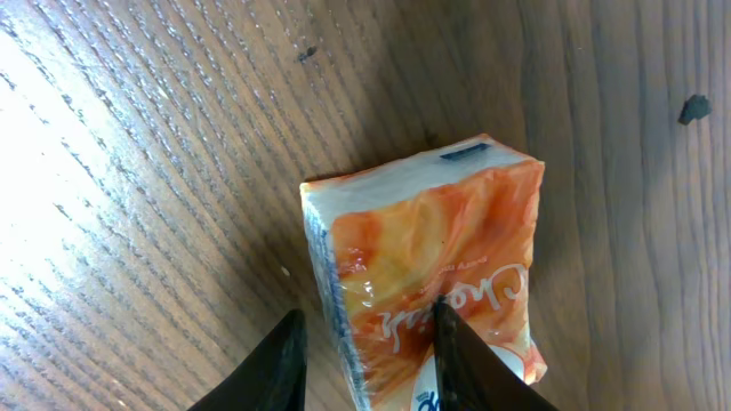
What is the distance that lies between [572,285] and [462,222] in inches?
3.49

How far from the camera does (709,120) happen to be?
0.141 metres

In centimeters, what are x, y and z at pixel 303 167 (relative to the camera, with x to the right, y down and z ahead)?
(-1.4, -0.9, 9.1)

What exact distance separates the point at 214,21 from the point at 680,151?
0.166 metres

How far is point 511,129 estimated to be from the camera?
110mm

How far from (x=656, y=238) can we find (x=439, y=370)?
13.0 cm

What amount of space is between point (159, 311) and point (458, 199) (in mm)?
75

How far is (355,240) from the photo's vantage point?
0.075 meters

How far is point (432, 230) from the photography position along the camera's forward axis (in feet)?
0.259

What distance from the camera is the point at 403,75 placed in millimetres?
93

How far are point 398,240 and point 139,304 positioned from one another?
6.3 centimetres

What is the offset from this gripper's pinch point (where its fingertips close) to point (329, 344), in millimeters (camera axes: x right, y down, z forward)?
(-9, 7, 15)

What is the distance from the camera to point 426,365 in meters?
0.089

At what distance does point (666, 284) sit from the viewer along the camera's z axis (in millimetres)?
164

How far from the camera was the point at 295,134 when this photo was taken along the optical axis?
88 mm

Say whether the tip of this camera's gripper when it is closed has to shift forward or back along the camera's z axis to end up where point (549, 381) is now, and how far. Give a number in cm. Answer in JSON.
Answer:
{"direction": "forward", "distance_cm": 5.9}

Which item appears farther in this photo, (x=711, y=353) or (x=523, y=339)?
(x=711, y=353)

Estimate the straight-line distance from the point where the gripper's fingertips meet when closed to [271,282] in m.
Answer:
0.028

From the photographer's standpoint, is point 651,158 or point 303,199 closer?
point 303,199

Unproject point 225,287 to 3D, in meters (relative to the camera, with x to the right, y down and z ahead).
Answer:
(-0.034, 0.021, 0.093)

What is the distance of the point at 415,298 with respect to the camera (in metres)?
0.082

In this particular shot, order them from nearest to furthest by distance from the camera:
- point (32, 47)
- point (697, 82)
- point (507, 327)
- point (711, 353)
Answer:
point (32, 47)
point (507, 327)
point (697, 82)
point (711, 353)

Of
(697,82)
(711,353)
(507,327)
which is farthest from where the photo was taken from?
(711,353)

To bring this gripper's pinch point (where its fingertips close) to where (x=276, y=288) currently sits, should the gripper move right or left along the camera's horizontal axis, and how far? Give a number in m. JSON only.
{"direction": "left", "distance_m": 0.022}

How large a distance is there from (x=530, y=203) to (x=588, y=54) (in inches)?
2.36

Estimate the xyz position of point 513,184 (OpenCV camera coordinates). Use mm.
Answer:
(34, -4, 83)

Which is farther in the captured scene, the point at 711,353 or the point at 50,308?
the point at 711,353
